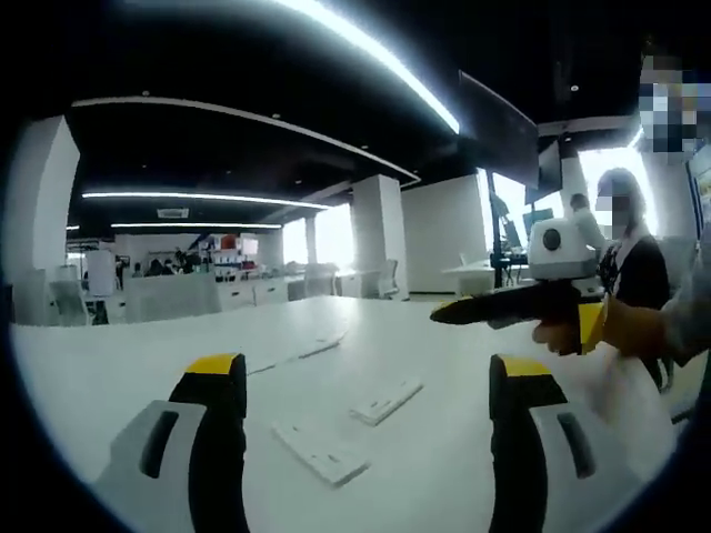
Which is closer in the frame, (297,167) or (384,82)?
(384,82)

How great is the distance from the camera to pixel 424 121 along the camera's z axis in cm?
292.6

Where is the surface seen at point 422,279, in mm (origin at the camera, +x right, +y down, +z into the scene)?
(1154, 412, 4631)

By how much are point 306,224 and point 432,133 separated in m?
3.724

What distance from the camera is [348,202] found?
532.6cm

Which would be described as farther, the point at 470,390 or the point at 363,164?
the point at 363,164

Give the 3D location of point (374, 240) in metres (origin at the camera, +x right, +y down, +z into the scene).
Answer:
(0.173, -0.333, 4.253)

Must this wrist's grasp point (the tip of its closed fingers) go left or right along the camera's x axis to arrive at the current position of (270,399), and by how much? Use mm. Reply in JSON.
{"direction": "left", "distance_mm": 123}

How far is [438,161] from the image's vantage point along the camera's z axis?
4100 mm

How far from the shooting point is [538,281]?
0.208 meters

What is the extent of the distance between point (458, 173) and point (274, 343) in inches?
185.16

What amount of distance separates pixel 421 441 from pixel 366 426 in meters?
0.062

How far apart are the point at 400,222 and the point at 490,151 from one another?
12.328 ft

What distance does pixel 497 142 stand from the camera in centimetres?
72.3

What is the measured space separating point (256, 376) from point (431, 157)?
441.5 centimetres

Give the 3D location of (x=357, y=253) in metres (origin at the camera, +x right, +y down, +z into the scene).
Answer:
(-0.158, -0.098, 4.554)

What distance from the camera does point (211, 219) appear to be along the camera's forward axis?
4.826m

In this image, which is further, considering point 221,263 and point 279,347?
point 221,263

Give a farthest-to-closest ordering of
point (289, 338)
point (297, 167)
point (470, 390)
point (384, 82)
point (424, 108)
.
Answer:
point (297, 167) > point (424, 108) > point (384, 82) > point (289, 338) > point (470, 390)

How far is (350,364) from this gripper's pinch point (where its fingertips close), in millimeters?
277

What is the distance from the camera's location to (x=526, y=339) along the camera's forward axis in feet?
1.177

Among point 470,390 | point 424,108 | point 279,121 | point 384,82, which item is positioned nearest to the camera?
point 470,390

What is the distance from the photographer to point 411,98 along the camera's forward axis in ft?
7.954

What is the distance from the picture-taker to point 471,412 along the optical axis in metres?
0.200

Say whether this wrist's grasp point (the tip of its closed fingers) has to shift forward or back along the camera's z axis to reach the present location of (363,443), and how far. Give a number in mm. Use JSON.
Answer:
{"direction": "forward", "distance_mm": 51}

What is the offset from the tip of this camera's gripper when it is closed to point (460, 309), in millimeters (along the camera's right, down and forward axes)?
(94, -2, 85)

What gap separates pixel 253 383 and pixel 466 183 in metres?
4.690
